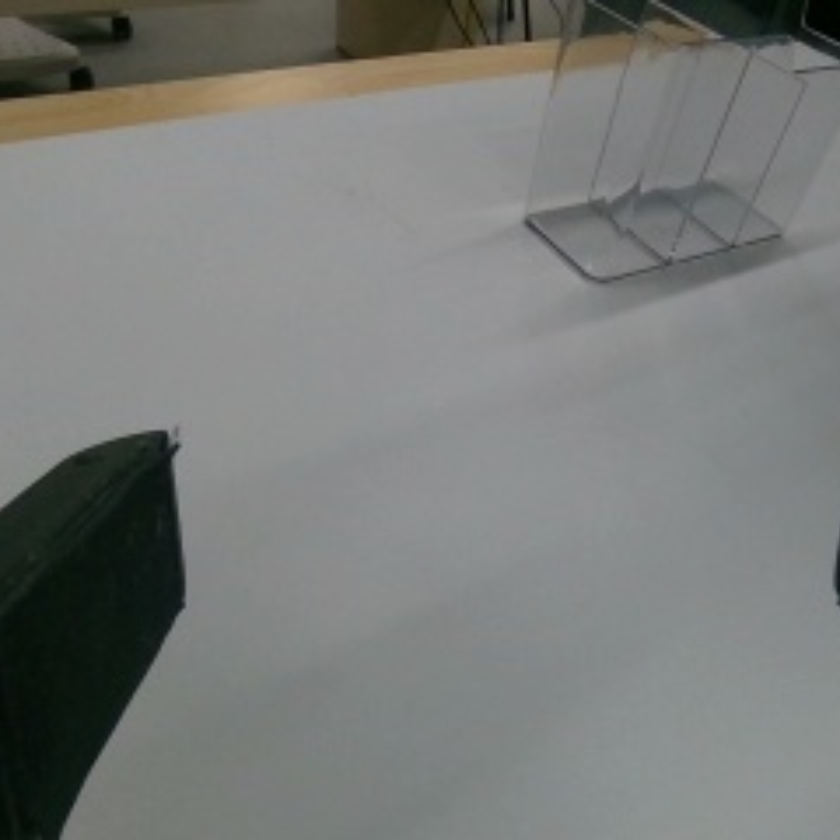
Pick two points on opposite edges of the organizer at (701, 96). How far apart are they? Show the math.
True size ≈ 13.1 cm
Opposite edges: (540, 140), (831, 140)
Size in the image = 831 - 540 = 291 px
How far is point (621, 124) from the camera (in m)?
0.29
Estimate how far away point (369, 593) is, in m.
0.21
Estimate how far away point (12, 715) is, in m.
0.06
